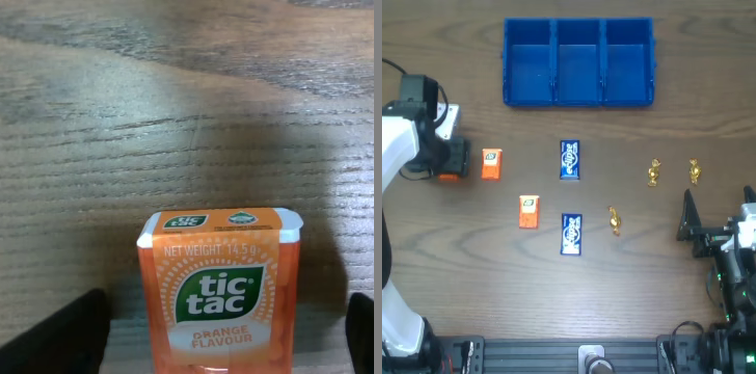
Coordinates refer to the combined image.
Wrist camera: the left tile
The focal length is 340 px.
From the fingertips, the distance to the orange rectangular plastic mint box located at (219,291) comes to 2.0 cm.
